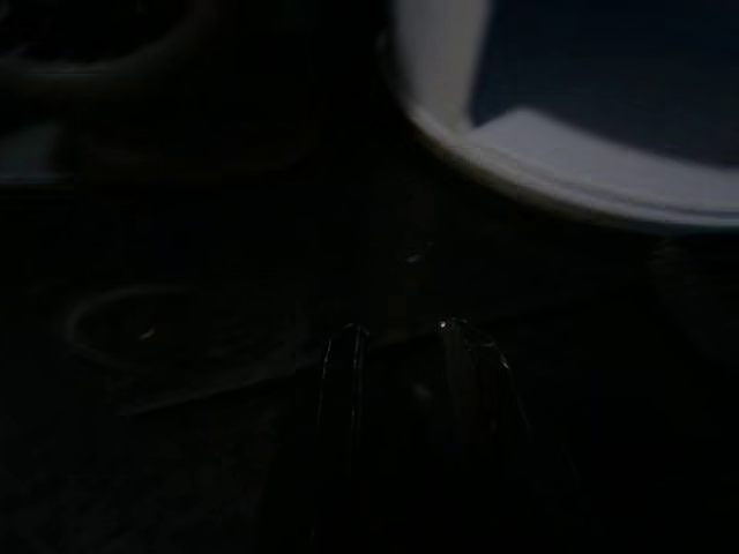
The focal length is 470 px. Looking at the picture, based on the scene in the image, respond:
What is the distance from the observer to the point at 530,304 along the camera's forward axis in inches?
4.58

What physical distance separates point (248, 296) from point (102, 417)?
4.0 centimetres

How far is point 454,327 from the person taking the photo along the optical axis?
0.097 m

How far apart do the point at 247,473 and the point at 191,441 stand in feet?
0.047

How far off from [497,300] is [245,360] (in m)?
0.062

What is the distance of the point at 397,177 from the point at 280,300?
0.178 ft

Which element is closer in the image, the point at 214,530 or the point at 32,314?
the point at 214,530

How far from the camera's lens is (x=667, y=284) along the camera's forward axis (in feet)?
0.384

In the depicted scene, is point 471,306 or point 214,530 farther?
point 471,306

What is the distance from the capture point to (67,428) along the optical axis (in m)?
0.097

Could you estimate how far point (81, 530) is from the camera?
8.7cm

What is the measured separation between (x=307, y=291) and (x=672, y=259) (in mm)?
94

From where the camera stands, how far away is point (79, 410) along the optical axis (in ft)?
0.325

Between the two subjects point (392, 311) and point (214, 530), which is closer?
point (214, 530)

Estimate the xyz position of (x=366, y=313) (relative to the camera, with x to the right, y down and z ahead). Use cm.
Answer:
(-0.1, 1.0, 11.3)

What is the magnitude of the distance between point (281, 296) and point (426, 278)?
0.037 metres

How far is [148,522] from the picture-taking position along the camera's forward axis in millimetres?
86

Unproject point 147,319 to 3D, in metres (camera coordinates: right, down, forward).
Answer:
(-0.054, 0.011, 0.111)

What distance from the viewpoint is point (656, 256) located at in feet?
0.399

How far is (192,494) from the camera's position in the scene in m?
0.089

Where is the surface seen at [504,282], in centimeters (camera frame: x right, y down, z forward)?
(3.4, 0.2, 12.1)
